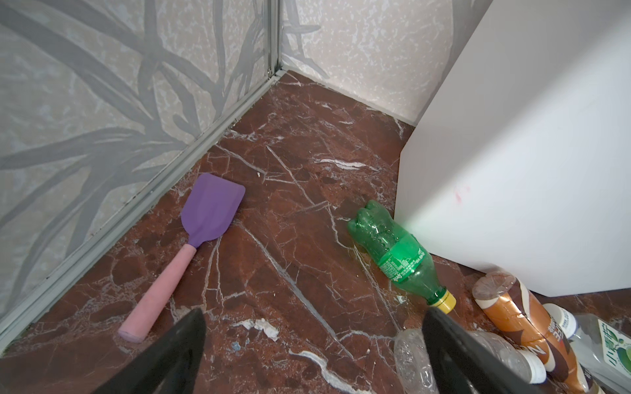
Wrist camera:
Check the distance from my fingertips to the green bottle. (Unit: centimetres) Reply in plain English.
21.8 cm, roughly.
Determine whether the purple spatula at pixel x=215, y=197 is within 54 cm of the end-effector fingertips.
Yes.
